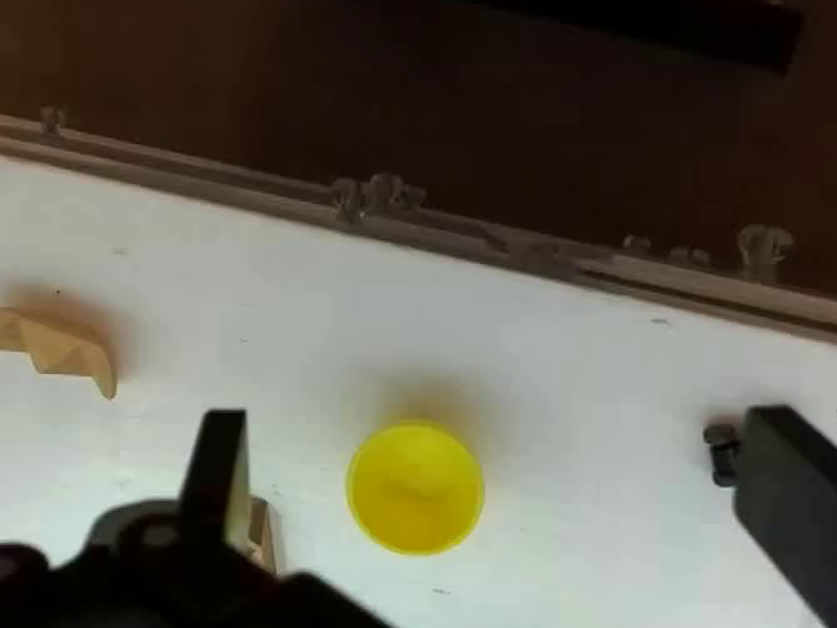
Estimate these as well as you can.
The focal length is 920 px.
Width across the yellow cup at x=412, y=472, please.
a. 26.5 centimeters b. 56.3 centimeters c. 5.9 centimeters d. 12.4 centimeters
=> c. 5.9 centimeters
